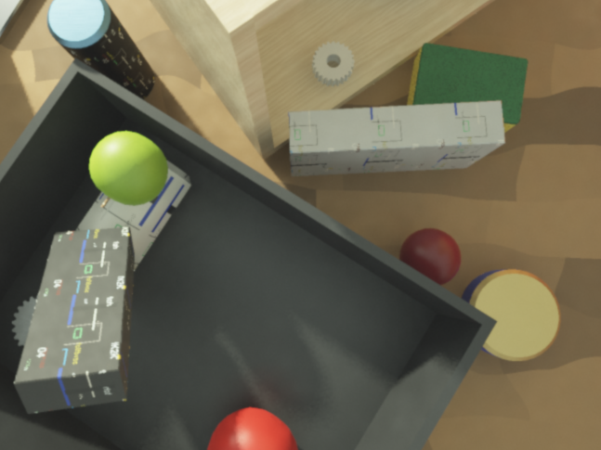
What's the depth to pixel (49, 25)? Give it in centimeters.
Roughly 38.2 cm from the viewpoint.

Report the depth value at the ball at (432, 254). Give it in centimeters.
The ball at (432, 254) sits about 44.1 cm away.

Please tell me the depth of the gear at (336, 56) as seen from the camera. Give it in centimeters.
Estimated at 49.2 cm.

What is the direct line distance between pixel (49, 25) and the can at (516, 313)? Give it in centimeters.
~47.9 cm

Is it more than 20 cm from the camera to the can at (516, 313)? Return a boolean.
true

Judging by depth only, is pixel (311, 9) nearer to the viewer than the box at (393, 137)? Return a boolean.
false

